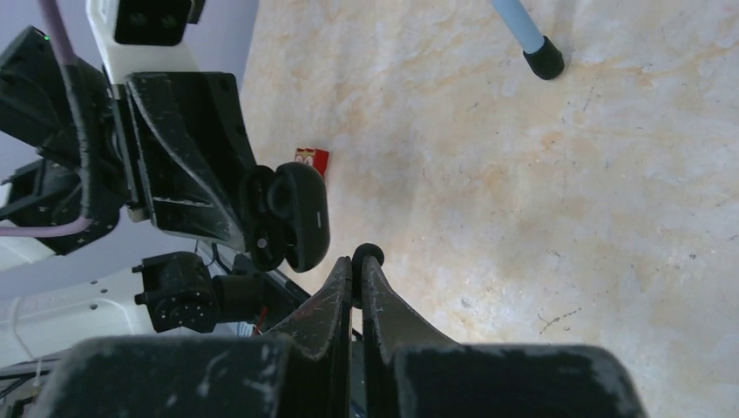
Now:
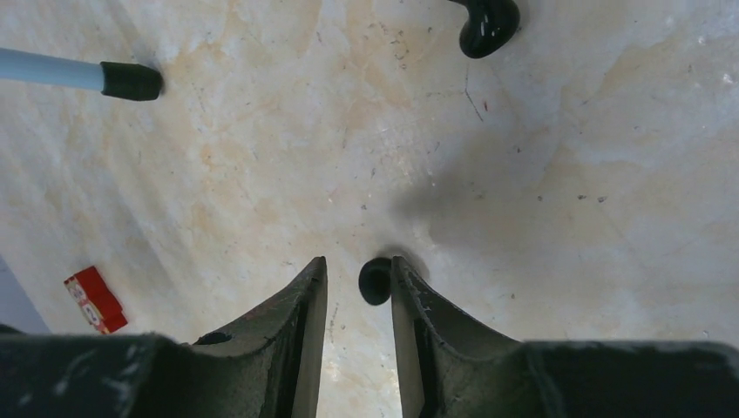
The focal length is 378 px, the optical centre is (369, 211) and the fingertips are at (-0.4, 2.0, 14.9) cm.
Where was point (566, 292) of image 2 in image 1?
out of view
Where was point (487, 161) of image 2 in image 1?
out of view
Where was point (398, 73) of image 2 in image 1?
out of view
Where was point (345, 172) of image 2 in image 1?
[699, 222]
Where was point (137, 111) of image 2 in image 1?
[507, 77]
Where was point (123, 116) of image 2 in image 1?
[487, 73]
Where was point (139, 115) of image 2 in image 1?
[507, 81]
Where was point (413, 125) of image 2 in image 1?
out of view
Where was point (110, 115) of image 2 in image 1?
[473, 67]
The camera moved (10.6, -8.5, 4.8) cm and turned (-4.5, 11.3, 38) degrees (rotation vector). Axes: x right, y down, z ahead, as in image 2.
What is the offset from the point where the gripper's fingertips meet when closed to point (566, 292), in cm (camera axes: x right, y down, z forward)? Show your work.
Match in image 1: out of view, so can't triangulate
Depth by eye: about 13.7 cm
Right of the camera = (x - centre x) * depth / focal length = (566 - 369) * 13.7 / 378 = 7.1 cm
Down from the camera = (y - centre y) * depth / focal length = (292 - 211) * 13.7 / 378 = 2.9 cm
Offset = (right, down, depth) - fingertips = (7.1, 2.9, 13.7) - (-0.4, 2.0, 14.9) = (7.5, 0.9, -1.2) cm
Is that point where the fingertips would close? no
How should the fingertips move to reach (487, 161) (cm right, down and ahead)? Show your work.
Match in image 1: out of view, so can't triangulate
Depth by eye: about 13.3 cm
Right of the camera = (x - centre x) * depth / focal length = (487 - 369) * 13.3 / 378 = 4.2 cm
Down from the camera = (y - centre y) * depth / focal length = (161 - 211) * 13.3 / 378 = -1.8 cm
Offset = (right, down, depth) - fingertips = (4.2, -1.8, 13.3) - (-0.4, 2.0, 14.9) = (4.6, -3.8, -1.6) cm
Is that point where the fingertips would close? no
